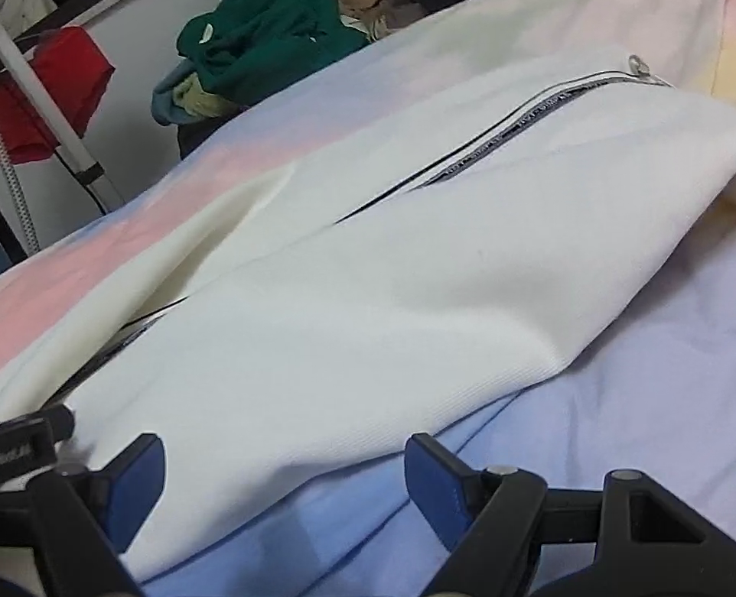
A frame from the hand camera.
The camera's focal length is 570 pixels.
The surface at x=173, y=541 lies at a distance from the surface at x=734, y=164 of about 28.9 cm.
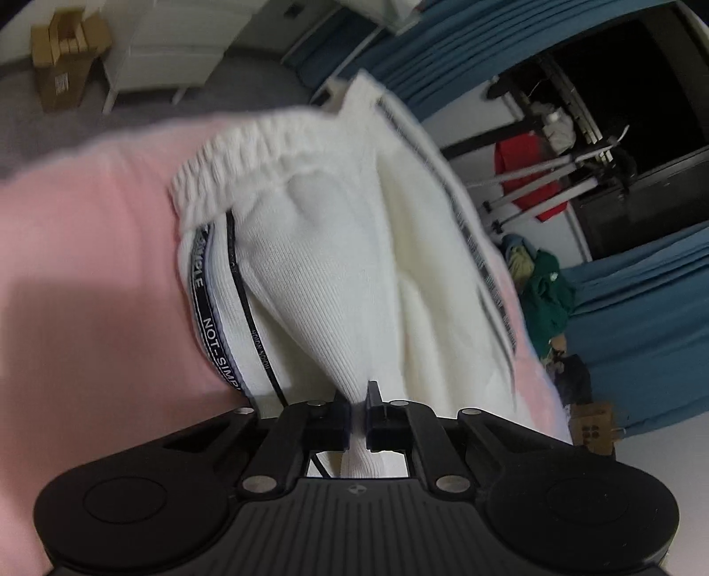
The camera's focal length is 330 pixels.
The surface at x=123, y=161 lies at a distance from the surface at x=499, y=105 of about 173.1 cm.
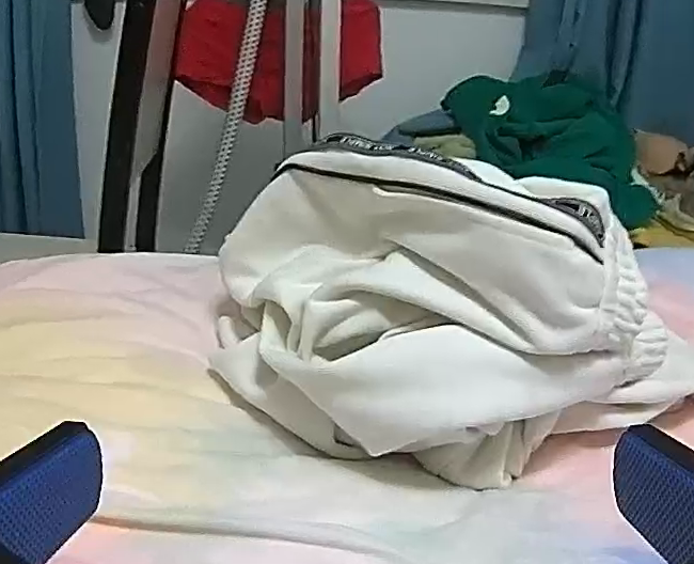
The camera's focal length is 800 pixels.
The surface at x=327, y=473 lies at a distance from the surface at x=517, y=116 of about 118.3 cm.
